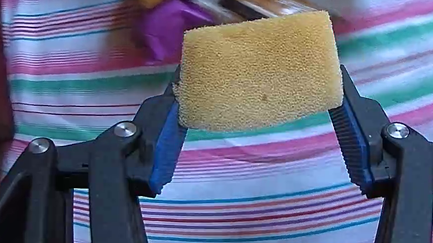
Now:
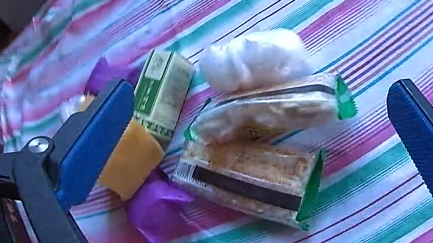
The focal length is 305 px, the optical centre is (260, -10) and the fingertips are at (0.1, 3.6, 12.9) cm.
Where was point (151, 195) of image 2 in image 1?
[171, 8]
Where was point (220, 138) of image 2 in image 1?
out of view
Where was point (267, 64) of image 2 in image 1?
out of view
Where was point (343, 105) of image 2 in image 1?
out of view
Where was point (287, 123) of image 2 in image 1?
out of view
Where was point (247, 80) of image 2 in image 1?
out of view
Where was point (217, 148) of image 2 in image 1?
out of view
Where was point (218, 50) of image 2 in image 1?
out of view
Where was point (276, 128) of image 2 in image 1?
out of view
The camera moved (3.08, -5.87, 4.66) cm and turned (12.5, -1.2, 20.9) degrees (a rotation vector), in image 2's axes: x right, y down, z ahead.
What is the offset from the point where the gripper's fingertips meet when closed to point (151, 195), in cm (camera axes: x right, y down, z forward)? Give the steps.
In image 1: (171, 8)
Lens distortion: too large to triangulate
Depth ≈ 16.1 cm
Right of the camera ≈ -7.3 cm
Down from the camera ≈ 13.8 cm
From the fingertips = (right, down, depth) - fingertips = (-7.3, 13.8, 16.1) - (0.1, 3.6, 12.9) = (-7.4, 10.2, 3.2) cm
Between the fingers? no
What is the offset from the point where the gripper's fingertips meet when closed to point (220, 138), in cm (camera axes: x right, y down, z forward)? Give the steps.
In image 1: out of view, so can't triangulate
Depth ≈ 17.9 cm
Right of the camera ≈ -2.6 cm
Down from the camera ≈ 9.5 cm
From the fingertips = (right, down, depth) - fingertips = (-2.6, 9.5, 17.9) - (0.1, 3.6, 12.9) = (-2.7, 5.9, 5.0) cm
Between the fingers? no
